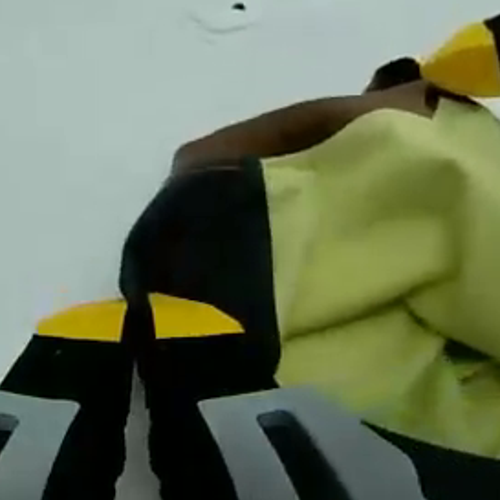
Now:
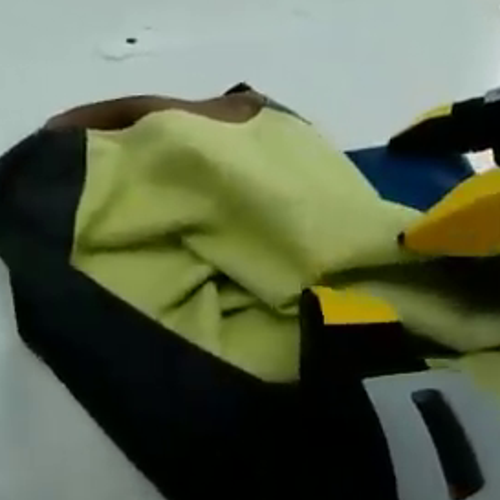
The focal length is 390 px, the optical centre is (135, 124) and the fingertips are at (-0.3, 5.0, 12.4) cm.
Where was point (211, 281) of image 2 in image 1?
[444, 355]
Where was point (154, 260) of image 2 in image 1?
[370, 339]
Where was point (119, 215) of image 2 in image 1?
[329, 279]
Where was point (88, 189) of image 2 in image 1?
[283, 248]
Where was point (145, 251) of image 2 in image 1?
[357, 327]
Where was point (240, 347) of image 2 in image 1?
[487, 433]
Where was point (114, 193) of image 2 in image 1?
[318, 247]
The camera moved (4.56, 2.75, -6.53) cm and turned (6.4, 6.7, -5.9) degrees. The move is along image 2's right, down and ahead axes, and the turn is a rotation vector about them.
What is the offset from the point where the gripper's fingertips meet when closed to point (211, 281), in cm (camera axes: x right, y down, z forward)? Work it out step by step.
In image 1: (444, 355)
Lens distortion: too large to triangulate
Estimated depth ≈ 15.3 cm
Right of the camera ≈ 3.2 cm
Down from the camera ≈ 6.6 cm
From the fingertips = (right, down, depth) - fingertips = (3.2, 6.6, 15.3) - (-0.3, 5.0, 12.4) = (3.5, 1.6, 2.9) cm
Is that point where the fingertips would close? no
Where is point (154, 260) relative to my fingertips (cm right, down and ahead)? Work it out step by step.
In image 1: (370, 339)
Lens distortion: too large to triangulate
Estimated depth ≈ 16.4 cm
Right of the camera ≈ 0.8 cm
Down from the camera ≈ 6.0 cm
From the fingertips = (right, down, depth) - fingertips = (0.8, 6.0, 16.4) - (-0.3, 5.0, 12.4) = (1.1, 1.0, 4.0) cm
Is that point where the fingertips would close? no
